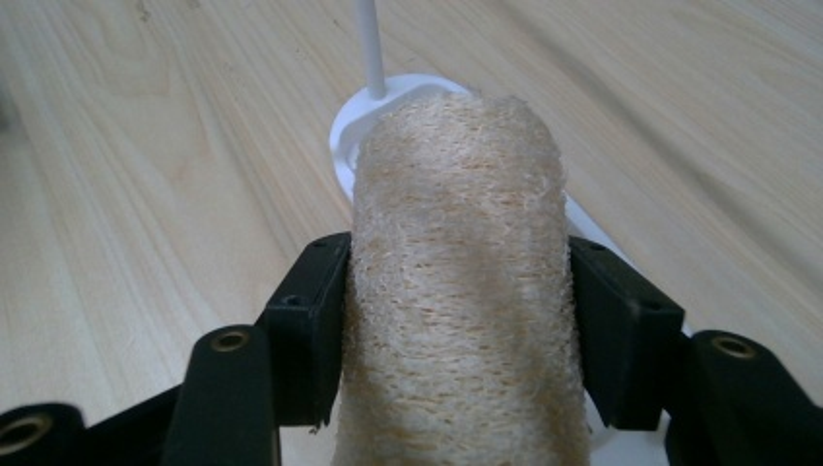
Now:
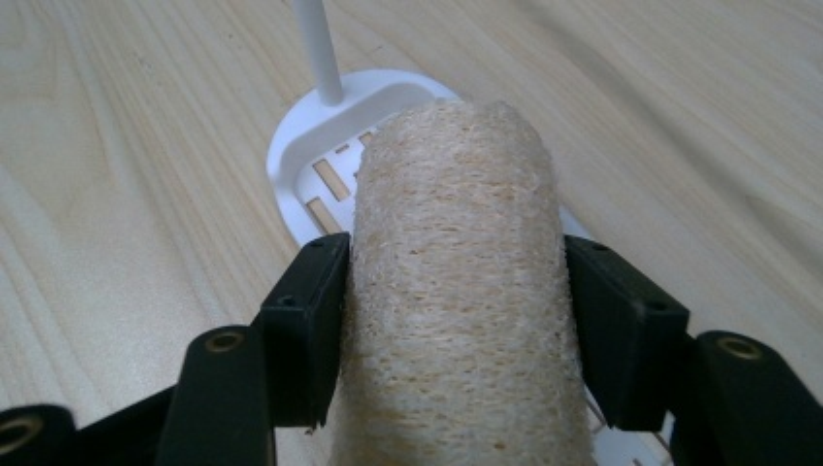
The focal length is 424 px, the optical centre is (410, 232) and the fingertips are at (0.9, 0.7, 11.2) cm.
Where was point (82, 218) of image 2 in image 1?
[190, 182]
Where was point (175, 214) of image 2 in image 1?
[257, 178]
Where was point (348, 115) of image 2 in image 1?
[389, 107]
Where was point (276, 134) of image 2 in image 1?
[335, 120]
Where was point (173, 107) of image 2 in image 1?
[255, 103]
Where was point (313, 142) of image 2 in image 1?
[363, 126]
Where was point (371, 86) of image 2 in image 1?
[406, 85]
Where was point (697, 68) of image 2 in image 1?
[663, 77]
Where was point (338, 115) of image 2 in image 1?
[381, 106]
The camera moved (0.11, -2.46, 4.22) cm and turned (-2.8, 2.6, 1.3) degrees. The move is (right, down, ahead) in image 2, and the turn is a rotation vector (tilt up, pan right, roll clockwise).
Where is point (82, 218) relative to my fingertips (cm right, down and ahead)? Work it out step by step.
In image 1: (190, 182)
Lens distortion: small
Corrected for the turn = (190, 182) rotated by (2.8, -2.6, -1.3) degrees = (162, 165)
Disparity in x = 162 - 82 = 80 px
Pixels from centre = 162 - 410 = -248 px
Depth = (focal length * move right - pixels from centre * move ahead) / disparity = (424 * 0.11 - (-248) * 4.22) / 80 = (46.64 - (-1046.56)) / 80 = 1093.2 / 80 = 13.7 cm
Right of the camera = (x - centre x) * depth / focal length = (82 - 410) * 13.7 / 424 = -10.6 cm
Down from the camera = (y - centre y) * depth / focal length = (218 - 232) * 13.7 / 424 = -0.5 cm
From the fingertips = (right, down, depth) - fingertips = (-10.6, -0.5, 13.7) - (0.9, 0.7, 11.2) = (-11.5, -1.2, 2.5) cm
Between the fingers? no
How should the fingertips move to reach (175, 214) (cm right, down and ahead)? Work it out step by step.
In image 1: (257, 178)
Lens distortion: small
Corrected for the turn = (257, 178) rotated by (2.8, -2.6, -1.3) degrees = (232, 159)
Disparity in x = 232 - 175 = 57 px
Pixels from centre = 232 - 410 = -178 px
Depth = (focal length * move right - pixels from centre * move ahead) / disparity = (424 * 0.11 - (-178) * 4.22) / 57 = (46.64 - (-751.16)) / 57 = 797.8 / 57 = 14.0 cm
Right of the camera = (x - centre x) * depth / focal length = (175 - 410) * 14.0 / 424 = -7.8 cm
Down from the camera = (y - centre y) * depth / focal length = (214 - 232) * 14.0 / 424 = -0.6 cm
From the fingertips = (right, down, depth) - fingertips = (-7.8, -0.6, 14.0) - (0.9, 0.7, 11.2) = (-8.7, -1.3, 2.8) cm
Between the fingers? no
